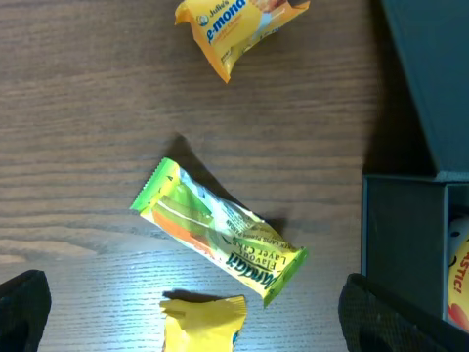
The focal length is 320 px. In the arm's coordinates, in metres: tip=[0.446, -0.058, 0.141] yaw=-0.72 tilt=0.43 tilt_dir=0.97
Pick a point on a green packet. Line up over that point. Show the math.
Green packet: pixel (218, 232)
Going straight down, the gripper lands at: (200, 221)
Offset right in the picture ≈ 0.013 m
Offset up in the picture ≈ -0.009 m
Picture right, in the arm's axes = (cos(yaw), sin(yaw)) = (cos(-0.72), sin(-0.72)) = (0.752, -0.659)
Picture up, in the arm's axes = (-sin(yaw), cos(yaw)) = (0.659, 0.752)
Move = offset right · picture right + offset up · picture up = 0.013 · (0.752, -0.659) + (-0.009) · (0.659, 0.752) = (0.004, -0.015) m
New position = tip + move = (0.446, -0.058) + (0.004, -0.015) = (0.450, -0.073) m
Length of the move = √(0.004² + (-0.015)²) = 0.016 m
Already lined up (within 0.02 m)? 0.016 < 0.02, so yes
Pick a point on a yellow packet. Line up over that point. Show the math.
Yellow packet: pixel (205, 320)
Going straight down, the gripper lands at: (200, 221)
Offset right in the picture ≈ 0.004 m
Offset up in the picture ≈ -0.073 m
Picture right, in the arm's axes = (cos(yaw), sin(yaw)) = (cos(-0.72), sin(-0.72)) = (0.752, -0.659)
Picture up, in the arm's axes = (-sin(yaw), cos(yaw)) = (0.659, 0.752)
Move = offset right · picture right + offset up · picture up = 0.004 · (0.752, -0.659) + (-0.073) · (0.659, 0.752) = (-0.045, -0.058) m
New position = tip + move = (0.446, -0.058) + (-0.045, -0.058) = (0.401, -0.116) m
Length of the move = √((-0.045)² + (-0.058)²) = 0.073 m
Already lined up (within 0.02 m)? 0.073 ≥ 0.02, so no
